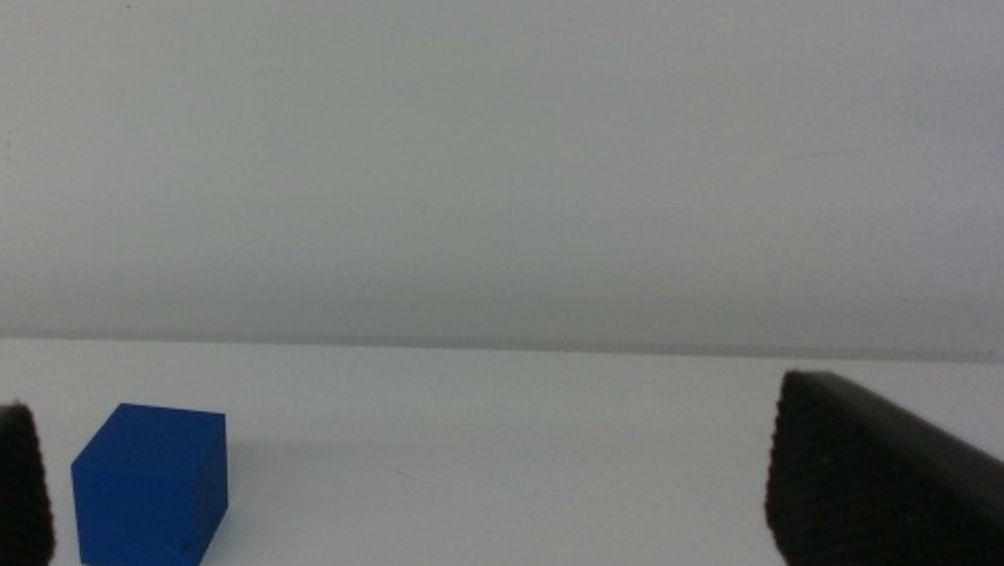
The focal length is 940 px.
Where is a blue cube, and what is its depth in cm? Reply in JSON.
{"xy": [153, 464], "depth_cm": 40.4}
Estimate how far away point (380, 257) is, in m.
0.636
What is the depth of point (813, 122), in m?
0.597
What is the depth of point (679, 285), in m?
0.640
